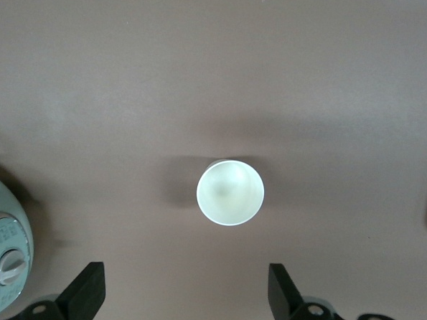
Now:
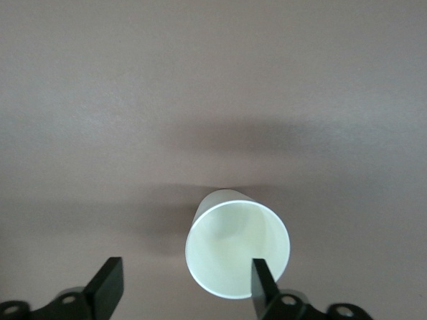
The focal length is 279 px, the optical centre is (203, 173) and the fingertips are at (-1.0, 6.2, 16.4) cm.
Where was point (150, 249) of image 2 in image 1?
[170, 203]
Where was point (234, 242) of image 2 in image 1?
[228, 193]
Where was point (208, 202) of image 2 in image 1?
[211, 164]
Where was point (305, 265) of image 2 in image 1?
[283, 213]
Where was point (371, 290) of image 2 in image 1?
[332, 233]
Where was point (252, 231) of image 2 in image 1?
[240, 184]
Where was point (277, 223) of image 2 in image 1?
[256, 177]
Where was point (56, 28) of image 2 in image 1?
[104, 47]
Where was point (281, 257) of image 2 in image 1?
[258, 200]
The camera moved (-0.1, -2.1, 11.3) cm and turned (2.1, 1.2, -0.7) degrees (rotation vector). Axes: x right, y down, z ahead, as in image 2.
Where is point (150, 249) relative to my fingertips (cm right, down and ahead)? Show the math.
Same point in image 1: (170, 203)
Lens distortion: small
Corrected for the turn = (170, 203) rotated by (-2.1, -1.2, 0.7) degrees = (163, 213)
Disparity in y = 213 - 249 = -36 px
Pixels from centre = 213 - 173 = 40 px
Depth = (focal length × move down - pixels from centre × move ahead) / disparity = (279 × (-2.1) - 40 × 11.3) / (-36) = (-585.9 - 452) / (-36) = -1037.9 / (-36) = 28.8 cm
Right of the camera = (x - centre x) × depth / focal length = (150 - 203) × 28.8 / 279 = -5.5 cm
Down from the camera = (y - centre y) × depth / focal length = (249 - 173) × 28.8 / 279 = 7.8 cm
From the fingertips = (right, down, depth) - fingertips = (-5.5, 7.8, 28.8) - (-1.0, 6.2, 16.4) = (-4.5, 1.6, 12.4) cm
Between the fingers? no
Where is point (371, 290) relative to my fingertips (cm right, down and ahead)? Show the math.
Same point in image 1: (332, 233)
Lens distortion: small
Corrected for the turn = (332, 233) rotated by (-2.1, -1.2, 0.7) degrees = (325, 245)
Disparity in x = 325 - 371 = -46 px
Pixels from centre = 325 - 203 = 122 px
Depth = (focal length × move right - pixels from centre × move ahead) / disparity = (279 × (-0.1) - 122 × 11.3) / (-46) = (-27.9 - 1378.6) / (-46) = -1406.5 / (-46) = 30.6 cm
Right of the camera ≈ 18.5 cm
Down from the camera ≈ 13.0 cm
From the fingertips = (right, down, depth) - fingertips = (18.5, 13.0, 30.6) - (-1.0, 6.2, 16.4) = (19.5, 6.8, 14.2) cm
Between the fingers? no
